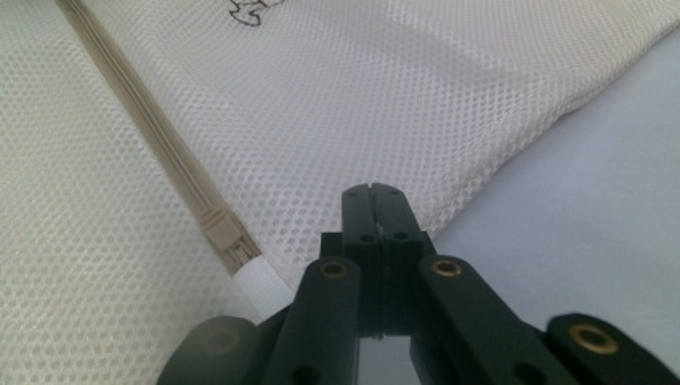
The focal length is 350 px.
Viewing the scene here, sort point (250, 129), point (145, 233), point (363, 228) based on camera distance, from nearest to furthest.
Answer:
point (363, 228) < point (145, 233) < point (250, 129)

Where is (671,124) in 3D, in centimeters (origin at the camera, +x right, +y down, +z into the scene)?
(16.4, -3.3, 17.1)

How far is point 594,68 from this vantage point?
182mm

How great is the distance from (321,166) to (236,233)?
4.8 centimetres

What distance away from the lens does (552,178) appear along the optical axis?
0.155 metres

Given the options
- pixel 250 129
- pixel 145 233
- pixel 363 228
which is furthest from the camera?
pixel 250 129

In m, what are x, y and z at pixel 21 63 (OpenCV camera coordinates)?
(-0.171, -0.069, 0.186)

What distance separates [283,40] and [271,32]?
0.011m

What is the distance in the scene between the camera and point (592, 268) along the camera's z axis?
0.429 ft

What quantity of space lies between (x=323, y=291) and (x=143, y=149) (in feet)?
0.427

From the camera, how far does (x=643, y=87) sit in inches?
7.30

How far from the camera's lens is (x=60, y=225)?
119 millimetres

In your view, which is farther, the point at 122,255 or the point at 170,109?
the point at 170,109

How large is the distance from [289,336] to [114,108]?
167 millimetres

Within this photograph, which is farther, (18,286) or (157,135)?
(157,135)

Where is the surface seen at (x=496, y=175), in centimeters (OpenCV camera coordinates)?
(7.1, -0.7, 15.7)

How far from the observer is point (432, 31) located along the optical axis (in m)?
0.197

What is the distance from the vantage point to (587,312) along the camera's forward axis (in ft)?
0.398

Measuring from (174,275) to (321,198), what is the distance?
5.9 centimetres

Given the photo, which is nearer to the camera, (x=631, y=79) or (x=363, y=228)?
(x=363, y=228)

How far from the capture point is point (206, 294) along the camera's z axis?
102 millimetres

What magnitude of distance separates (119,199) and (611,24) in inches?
10.74

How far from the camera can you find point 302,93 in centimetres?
18.3
